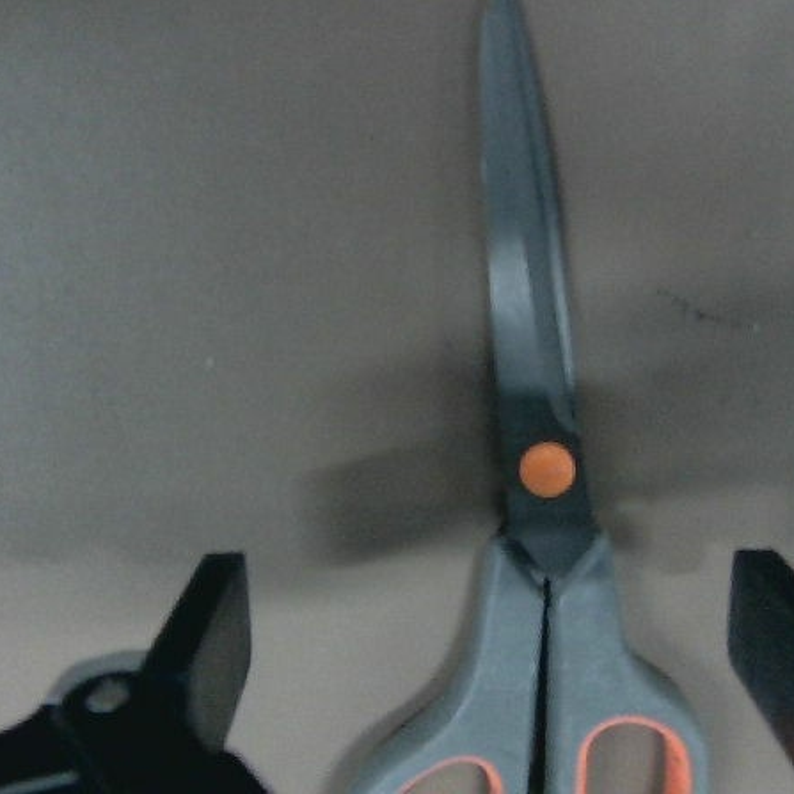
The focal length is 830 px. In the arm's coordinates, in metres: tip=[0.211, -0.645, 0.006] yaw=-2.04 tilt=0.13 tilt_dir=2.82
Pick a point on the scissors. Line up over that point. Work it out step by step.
Scissors: at (547, 677)
Where the gripper would land: (489, 563)
Offset right in the image ~ 0.011 m
Offset up in the image ~ -0.025 m
Image right, in the arm's axes = (cos(yaw), sin(yaw)) = (cos(-2.04), sin(-2.04)) = (-0.452, -0.892)
Image up, in the arm's axes = (-sin(yaw), cos(yaw)) = (0.892, -0.452)
Move = offset right * image right + offset up * image up = 0.011 * (-0.452, -0.892) + (-0.025) * (0.892, -0.452) = (-0.027, 0.001) m
Target = tip + move = (0.211, -0.645) + (-0.027, 0.001) = (0.184, -0.644) m
Length of the move = sqrt((-0.027)**2 + 0.001**2) = 0.027 m
Lined up already (within 0.02 m)? 0.027 >= 0.02, so no
